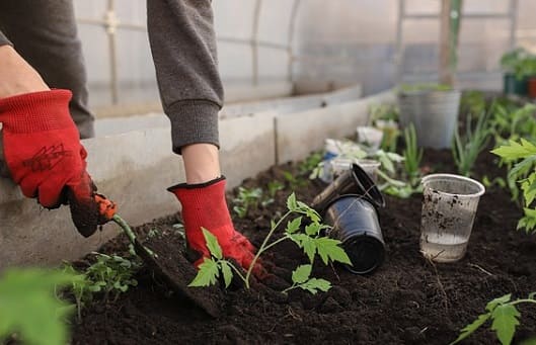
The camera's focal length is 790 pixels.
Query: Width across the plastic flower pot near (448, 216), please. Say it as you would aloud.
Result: Seventy-eight millimetres.
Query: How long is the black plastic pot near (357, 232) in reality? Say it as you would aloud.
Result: One hundred fifteen millimetres.
